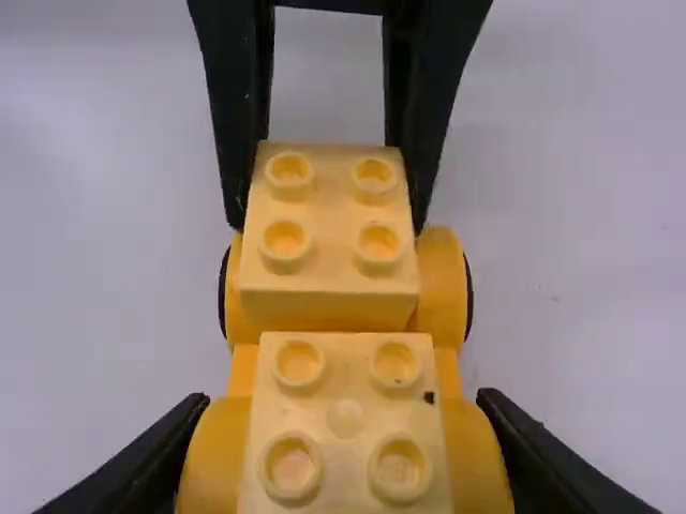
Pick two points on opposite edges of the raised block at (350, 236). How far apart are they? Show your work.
Actual size ≈ 3.3 cm
Opposite edges: (243, 236), (414, 236)
Apparent size = 414 - 243 = 171 px
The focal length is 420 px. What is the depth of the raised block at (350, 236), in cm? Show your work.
Distance from the camera = focal length × actual size / apparent size = 420 × 3.3 / 171 = 8.1 cm
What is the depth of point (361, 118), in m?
0.18
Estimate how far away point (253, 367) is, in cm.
9.0
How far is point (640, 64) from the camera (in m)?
0.21
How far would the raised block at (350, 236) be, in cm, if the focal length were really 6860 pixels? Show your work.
Distance from the camera = focal length × actual size / apparent size = 6860 × 3.3 / 171 = 132.4 cm
